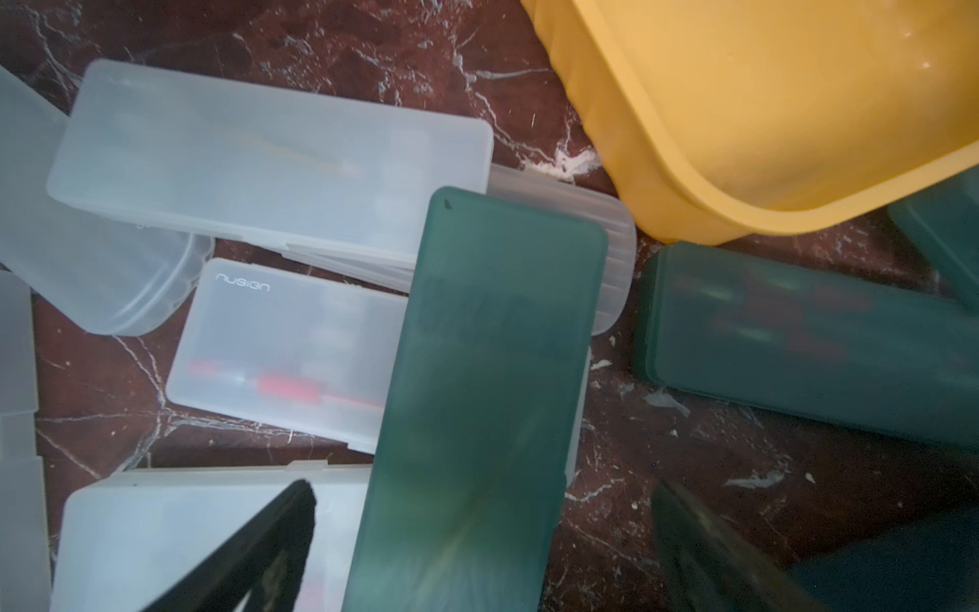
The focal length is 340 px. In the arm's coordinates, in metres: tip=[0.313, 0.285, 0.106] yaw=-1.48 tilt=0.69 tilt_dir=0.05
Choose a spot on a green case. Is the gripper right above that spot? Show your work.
Green case: at (467, 477)
Going straight down, the gripper lands at: (480, 470)
Gap right in the image ≈ -0.004 m
Gap up in the image ≈ -0.003 m
Image right, in the arm's axes = (cos(yaw), sin(yaw)) = (cos(-1.48), sin(-1.48)) = (0.091, -0.996)
Image up, in the arm's axes = (-sin(yaw), cos(yaw)) = (0.996, 0.091)
Move = gap right × image right + gap up × image up = -0.004 × (0.091, -0.996) + (-0.003) × (0.996, 0.091) = (-0.003, 0.004) m
Target = tip + move = (0.313, 0.285) + (-0.003, 0.004) = (0.310, 0.289) m
Distance to move = √((-0.003)² + 0.004²) = 0.005 m
Lined up (within 0.02 m)? 0.005 < 0.02, so yes
